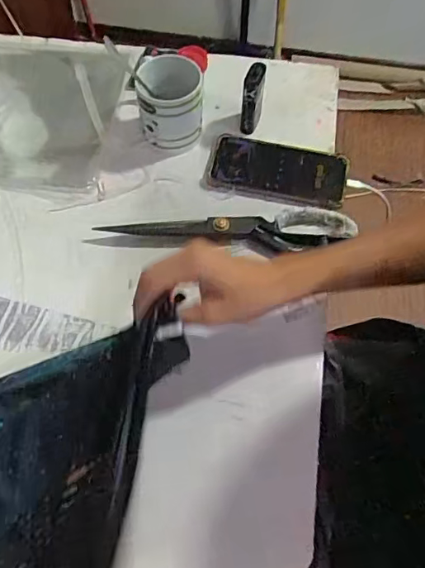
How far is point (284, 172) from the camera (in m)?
0.628
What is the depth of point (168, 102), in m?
0.599
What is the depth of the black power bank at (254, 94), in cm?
63.7
